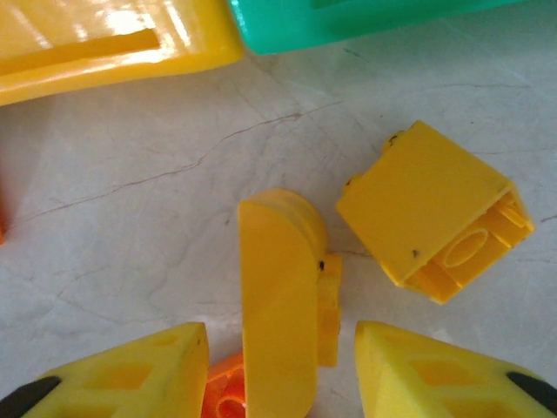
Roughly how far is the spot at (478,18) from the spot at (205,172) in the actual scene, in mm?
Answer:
90 mm
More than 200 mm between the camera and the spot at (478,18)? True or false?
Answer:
false
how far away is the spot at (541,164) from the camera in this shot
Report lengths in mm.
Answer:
92 mm
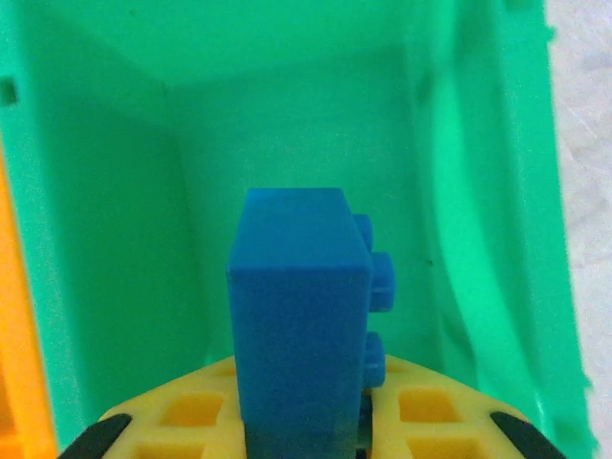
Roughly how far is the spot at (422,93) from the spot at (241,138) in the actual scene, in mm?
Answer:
72 mm
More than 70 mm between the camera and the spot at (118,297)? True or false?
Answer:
true
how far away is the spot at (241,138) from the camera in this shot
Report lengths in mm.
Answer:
155 mm
